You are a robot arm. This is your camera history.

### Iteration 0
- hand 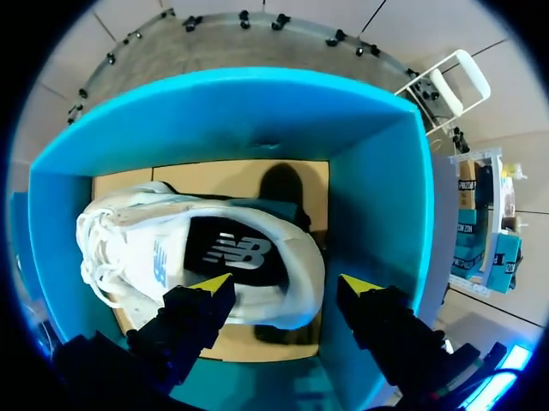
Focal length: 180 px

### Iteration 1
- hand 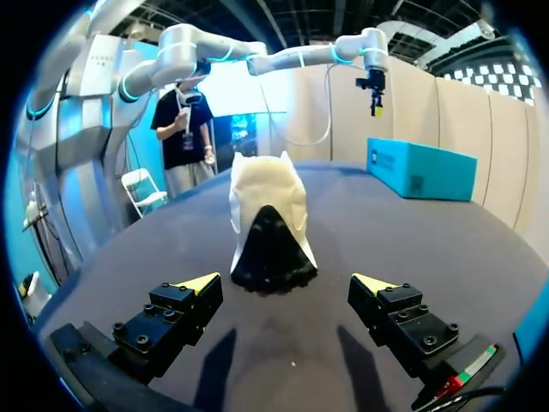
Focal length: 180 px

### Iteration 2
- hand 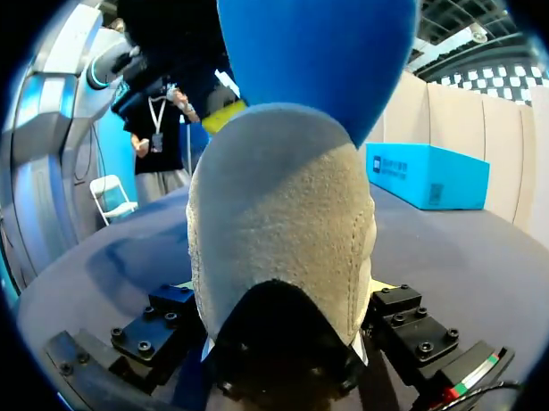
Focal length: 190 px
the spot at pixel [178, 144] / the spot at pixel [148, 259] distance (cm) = 117.1
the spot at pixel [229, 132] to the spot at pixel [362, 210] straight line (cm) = 5.4
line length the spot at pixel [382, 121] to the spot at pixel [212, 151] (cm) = 192.5
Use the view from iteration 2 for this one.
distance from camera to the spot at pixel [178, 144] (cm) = 111.9
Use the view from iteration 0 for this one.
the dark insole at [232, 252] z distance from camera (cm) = 14.6
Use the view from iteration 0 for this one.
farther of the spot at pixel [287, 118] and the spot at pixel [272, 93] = spot at pixel [287, 118]
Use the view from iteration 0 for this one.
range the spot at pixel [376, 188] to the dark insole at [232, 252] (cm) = 12.3
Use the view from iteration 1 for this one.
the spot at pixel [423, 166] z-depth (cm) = 34.9
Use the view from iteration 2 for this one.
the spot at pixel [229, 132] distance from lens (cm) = 6.0
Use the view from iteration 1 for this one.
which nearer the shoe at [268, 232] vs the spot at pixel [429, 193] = shoe at [268, 232]
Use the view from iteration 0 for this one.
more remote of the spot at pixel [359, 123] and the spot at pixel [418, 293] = spot at pixel [359, 123]
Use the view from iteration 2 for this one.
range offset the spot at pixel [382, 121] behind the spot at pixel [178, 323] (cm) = 140.5
